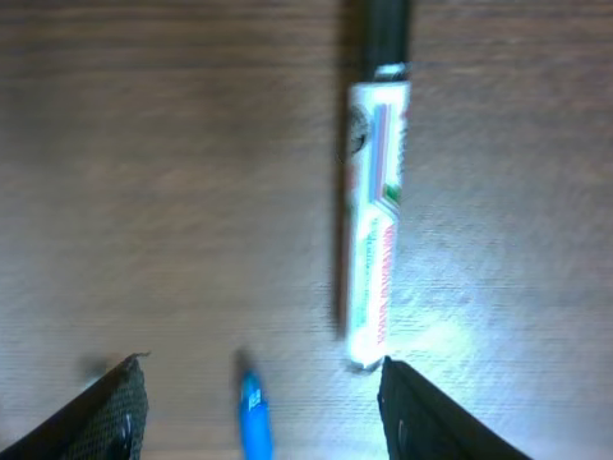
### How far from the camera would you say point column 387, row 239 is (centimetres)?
13.2 centimeters

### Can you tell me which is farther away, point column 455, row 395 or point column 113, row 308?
point column 455, row 395

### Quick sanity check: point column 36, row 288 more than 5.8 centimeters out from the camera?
yes

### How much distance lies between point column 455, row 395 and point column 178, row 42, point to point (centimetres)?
17.2 centimeters

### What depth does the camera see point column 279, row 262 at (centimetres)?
14.8 centimeters

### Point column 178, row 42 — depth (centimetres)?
11.6 centimeters

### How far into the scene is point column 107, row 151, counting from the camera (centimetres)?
12.6 centimeters

